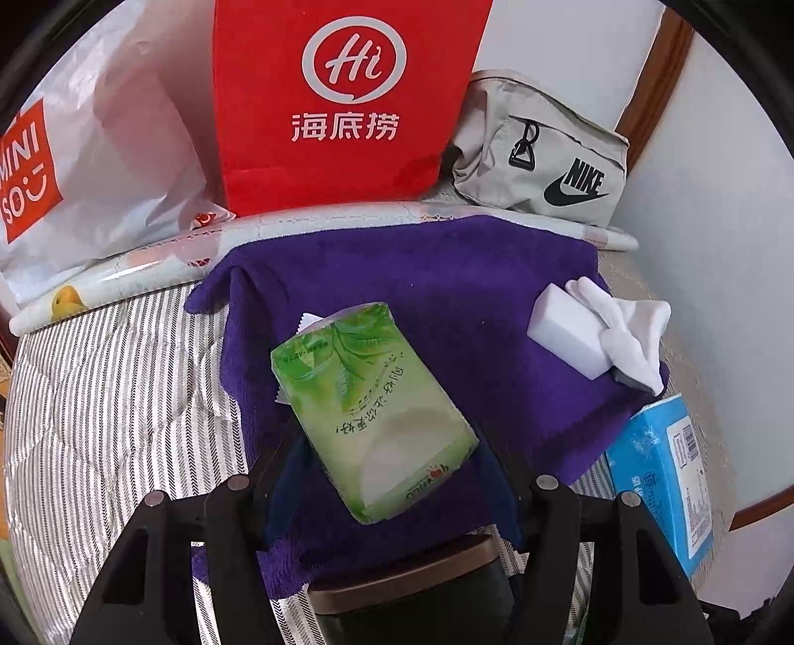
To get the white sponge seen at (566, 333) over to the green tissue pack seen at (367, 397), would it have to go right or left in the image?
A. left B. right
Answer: A
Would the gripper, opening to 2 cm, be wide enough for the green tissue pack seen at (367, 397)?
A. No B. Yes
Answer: A
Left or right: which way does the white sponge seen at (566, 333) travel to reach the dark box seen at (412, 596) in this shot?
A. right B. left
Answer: B
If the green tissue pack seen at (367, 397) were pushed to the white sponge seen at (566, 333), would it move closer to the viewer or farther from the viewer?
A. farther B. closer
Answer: A
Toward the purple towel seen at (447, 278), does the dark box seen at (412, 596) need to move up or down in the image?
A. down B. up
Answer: B
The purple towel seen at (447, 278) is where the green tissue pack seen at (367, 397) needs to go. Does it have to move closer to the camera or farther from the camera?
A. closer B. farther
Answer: B
